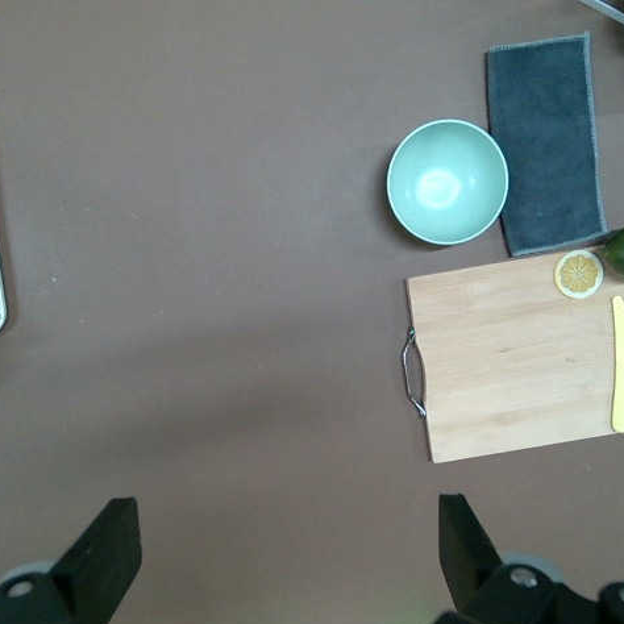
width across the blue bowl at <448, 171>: 0.132 meters.
